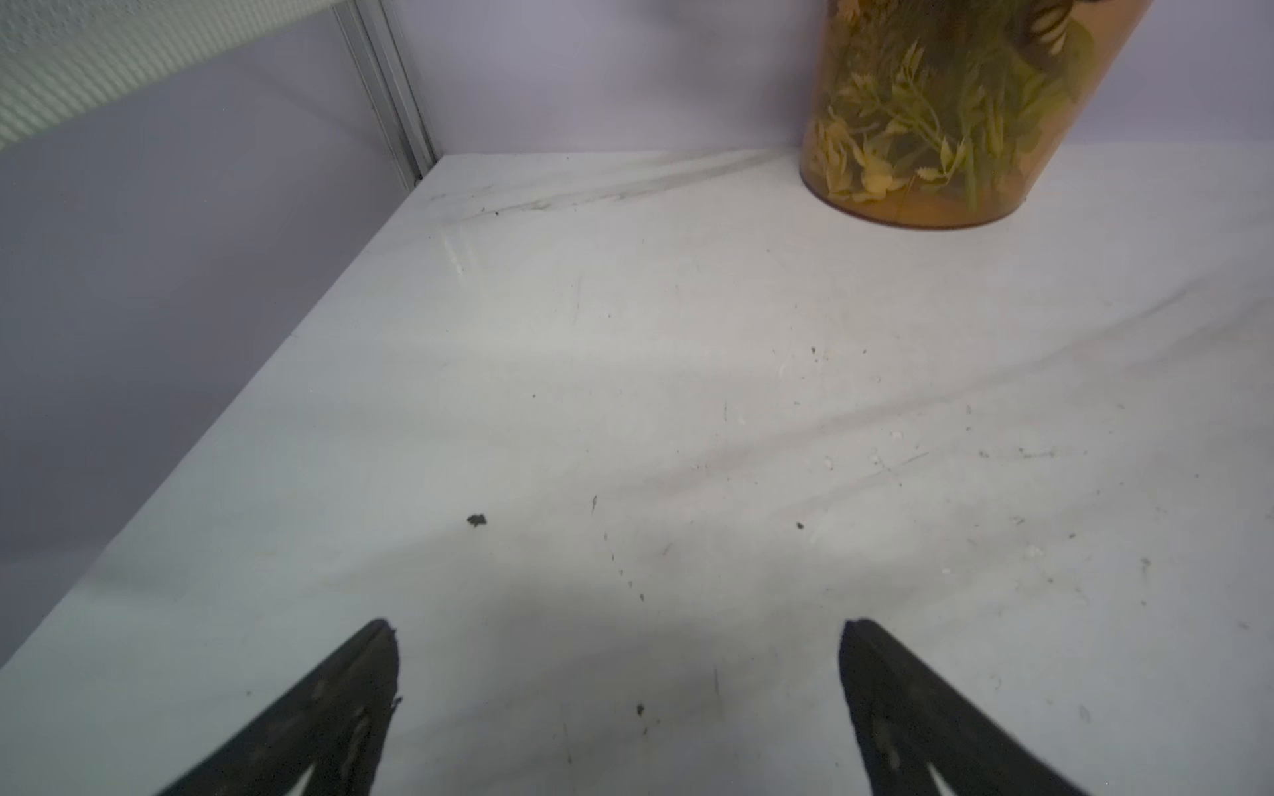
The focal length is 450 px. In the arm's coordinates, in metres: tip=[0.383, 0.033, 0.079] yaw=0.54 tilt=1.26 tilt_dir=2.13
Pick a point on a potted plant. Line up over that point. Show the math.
Potted plant: at (932, 139)
Spot straight below the gripper: (642, 714)
Gap right in the picture ≈ 0.171 m
Gap up in the picture ≈ 0.233 m
Picture right, in the arm's axes = (cos(yaw), sin(yaw)) = (cos(0.54), sin(0.54)) = (0.858, 0.514)
Picture up, in the arm's axes = (-sin(yaw), cos(yaw)) = (-0.514, 0.858)
Move = gap right × picture right + gap up × picture up = 0.171 × (0.858, 0.514) + 0.233 × (-0.514, 0.858) = (0.027, 0.288) m
Target = tip + move = (0.383, 0.033) + (0.027, 0.288) = (0.410, 0.321) m
Distance to move = √(0.027² + 0.288²) = 0.289 m
Lined up already (within 0.02 m)? 0.289 ≥ 0.02, so no
